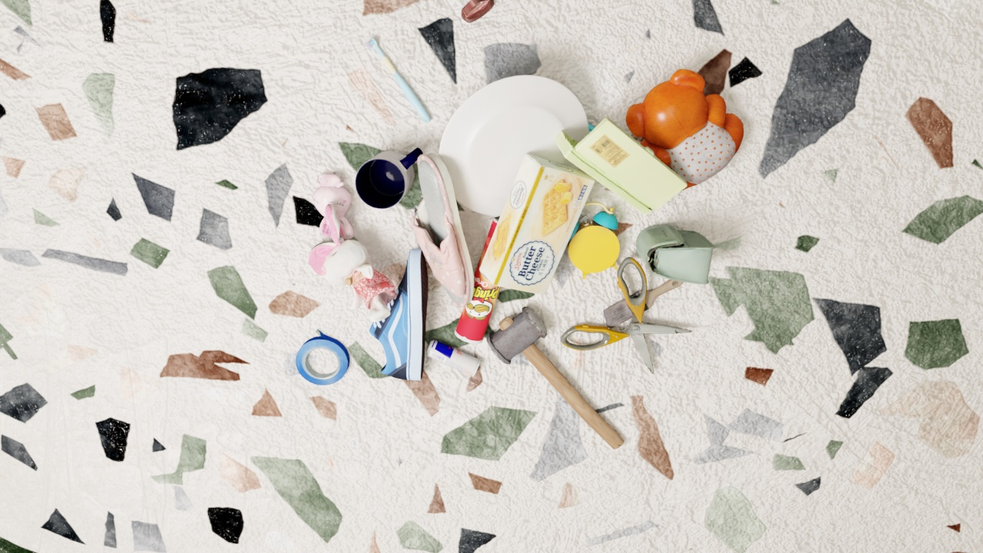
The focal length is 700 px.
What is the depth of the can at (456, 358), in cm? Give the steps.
Edge pixels: (428, 346), (478, 369)
True size across the line of sight ≈ 9.7 cm
Apparent size = √((478 - 428)² + (369 - 346)²) = 55 px
Depth = focal length × true size / apparent size = 700 × 9.7 / 55 = 123.5 cm
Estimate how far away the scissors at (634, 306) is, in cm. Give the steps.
Edge pixels: (636, 259), (565, 346)
True size across the line of sight ≈ 19.1 cm
Apparent size = √((636 - 565)² + (346 - 259)²) = 112 px
Depth = focal length × true size / apparent size = 700 × 19.1 / 112 = 119.4 cm
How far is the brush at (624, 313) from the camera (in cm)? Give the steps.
Edge pixels: (605, 321), (682, 281)
True size across the line of sight ≈ 14.8 cm
Apparent size = √((682 - 605)² + (321 - 281)²) = 87 px
Depth = focal length × true size / apparent size = 700 × 14.8 / 87 = 119.1 cm
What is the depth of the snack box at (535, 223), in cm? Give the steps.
Edge pixels: (560, 164), (507, 289)
True size across the line of sight ≈ 21.5 cm
Apparent size = √((560 - 507)² + (289 - 164)²) = 136 px
Depth = focal length × true size / apparent size = 700 × 21.5 / 136 = 110.7 cm
